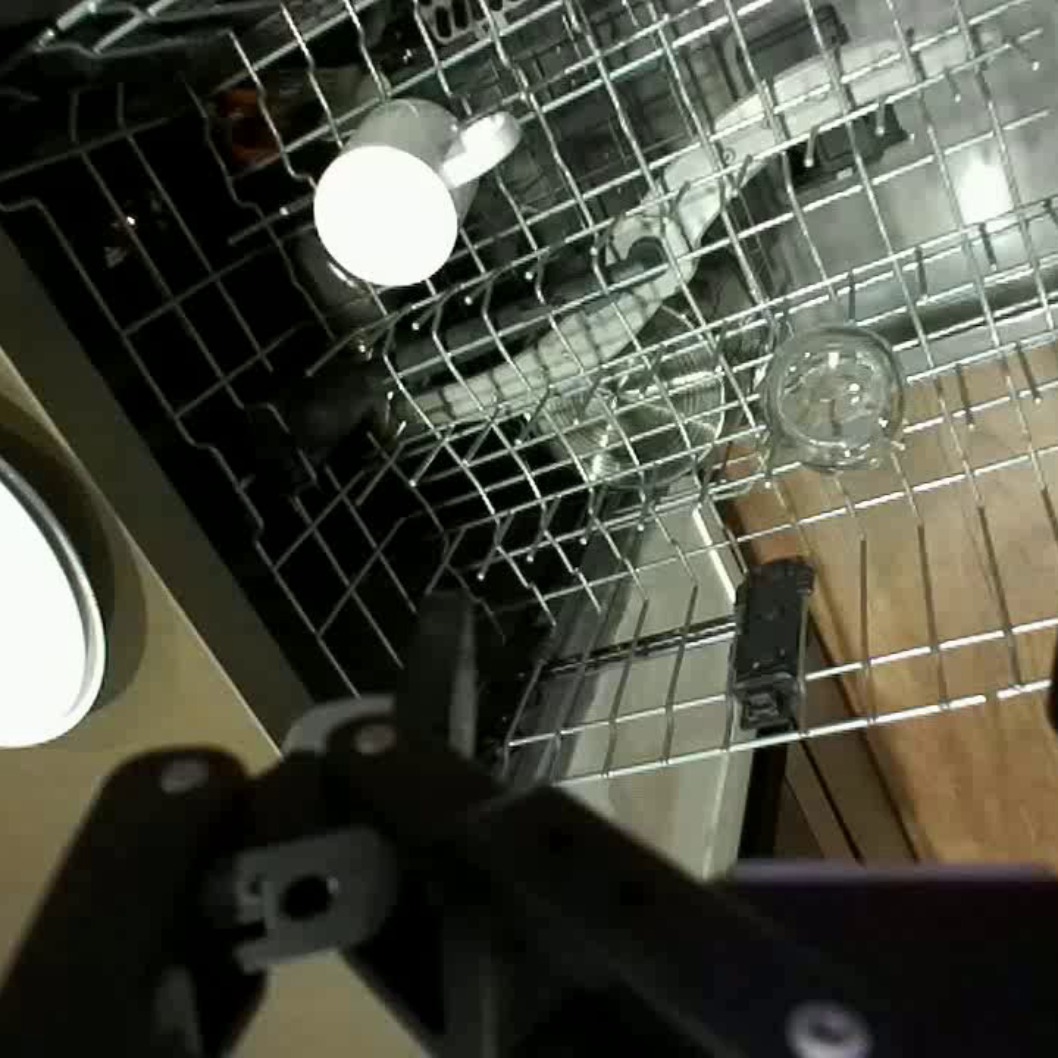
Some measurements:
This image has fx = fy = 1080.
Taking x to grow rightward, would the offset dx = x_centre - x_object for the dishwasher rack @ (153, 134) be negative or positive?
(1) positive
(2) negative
(1) positive
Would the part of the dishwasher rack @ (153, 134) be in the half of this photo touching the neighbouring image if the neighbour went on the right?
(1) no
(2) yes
(1) no
